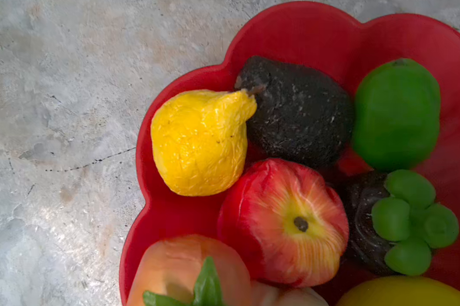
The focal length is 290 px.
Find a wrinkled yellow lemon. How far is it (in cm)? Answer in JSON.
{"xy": [198, 144], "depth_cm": 13.8}
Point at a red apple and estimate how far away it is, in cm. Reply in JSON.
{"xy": [282, 225], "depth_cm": 14.3}
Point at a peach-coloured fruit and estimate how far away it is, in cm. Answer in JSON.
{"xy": [169, 274], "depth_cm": 10.7}
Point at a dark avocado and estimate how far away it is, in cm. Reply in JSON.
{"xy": [296, 112], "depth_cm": 15.8}
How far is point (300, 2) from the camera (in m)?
0.174
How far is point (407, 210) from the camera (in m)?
0.149
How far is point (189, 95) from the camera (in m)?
0.146
